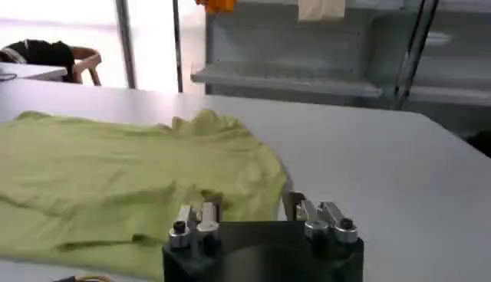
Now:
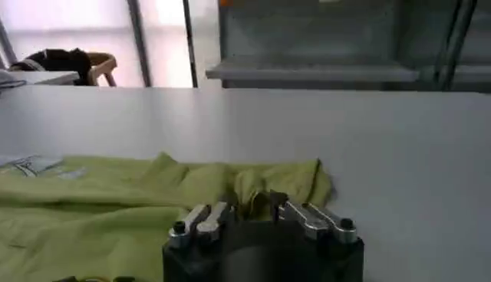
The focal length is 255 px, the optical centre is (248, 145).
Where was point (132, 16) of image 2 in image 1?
[120, 16]
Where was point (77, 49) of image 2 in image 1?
[60, 42]
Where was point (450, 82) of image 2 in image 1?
[406, 98]
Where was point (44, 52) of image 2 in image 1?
[25, 43]
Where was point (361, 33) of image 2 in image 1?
[336, 49]
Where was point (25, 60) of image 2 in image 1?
[4, 50]
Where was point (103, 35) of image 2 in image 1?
[89, 31]
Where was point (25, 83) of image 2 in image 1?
[15, 76]
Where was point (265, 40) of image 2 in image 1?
[248, 48]
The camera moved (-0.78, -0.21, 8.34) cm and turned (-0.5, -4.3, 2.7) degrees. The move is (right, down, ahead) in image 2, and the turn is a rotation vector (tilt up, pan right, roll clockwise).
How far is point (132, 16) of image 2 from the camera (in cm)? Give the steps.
In image 1: (120, 16)
Lens distortion: small
Without the rotation = (120, 16) rotated by (0.5, 4.3, -2.7) degrees = (137, 23)
Shift in y = 23 - 16 = 7 px, too small to triangulate
Estimated depth ≈ 173.5 cm
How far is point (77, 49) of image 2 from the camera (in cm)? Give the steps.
In image 1: (60, 42)
Lens distortion: small
Without the rotation = (60, 42) rotated by (0.5, 4.3, -2.7) degrees = (83, 53)
Shift in x = 83 - 77 = 6 px, too small to triangulate
Estimated depth ≈ 175.4 cm
